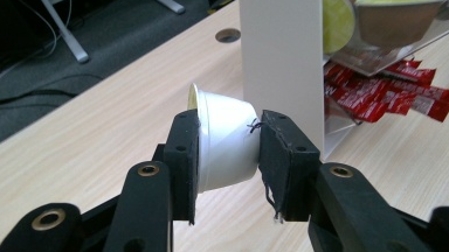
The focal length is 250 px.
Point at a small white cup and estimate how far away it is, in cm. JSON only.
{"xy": [228, 145], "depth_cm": 10.0}
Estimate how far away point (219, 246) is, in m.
0.26
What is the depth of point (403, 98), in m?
0.23
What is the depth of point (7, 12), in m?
1.35
